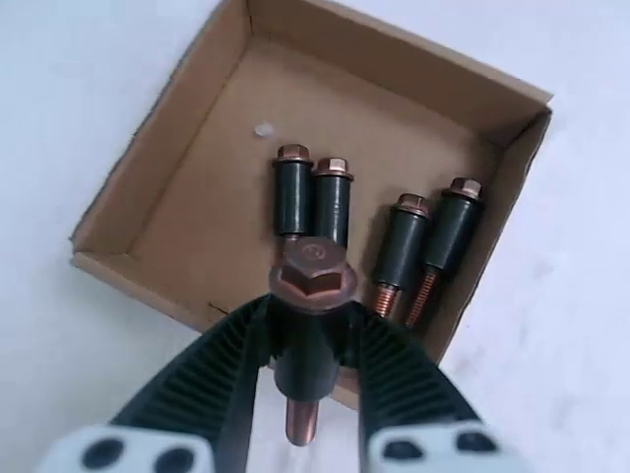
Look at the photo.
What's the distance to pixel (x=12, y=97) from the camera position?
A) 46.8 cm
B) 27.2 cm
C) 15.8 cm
B) 27.2 cm

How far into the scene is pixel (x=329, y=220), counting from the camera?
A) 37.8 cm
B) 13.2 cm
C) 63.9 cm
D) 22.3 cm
D) 22.3 cm

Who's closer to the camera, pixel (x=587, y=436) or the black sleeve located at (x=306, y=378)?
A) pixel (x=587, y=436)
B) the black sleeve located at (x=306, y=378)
B) the black sleeve located at (x=306, y=378)

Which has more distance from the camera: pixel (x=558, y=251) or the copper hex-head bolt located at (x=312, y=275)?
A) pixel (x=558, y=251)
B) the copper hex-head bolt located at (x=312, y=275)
A) pixel (x=558, y=251)

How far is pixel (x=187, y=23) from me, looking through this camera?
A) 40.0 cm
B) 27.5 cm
B) 27.5 cm

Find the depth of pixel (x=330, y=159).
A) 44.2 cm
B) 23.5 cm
B) 23.5 cm

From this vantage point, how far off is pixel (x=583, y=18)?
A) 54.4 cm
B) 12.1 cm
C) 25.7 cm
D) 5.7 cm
C) 25.7 cm

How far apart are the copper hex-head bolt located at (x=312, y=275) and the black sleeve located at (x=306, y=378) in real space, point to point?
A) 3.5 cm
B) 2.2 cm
A) 3.5 cm

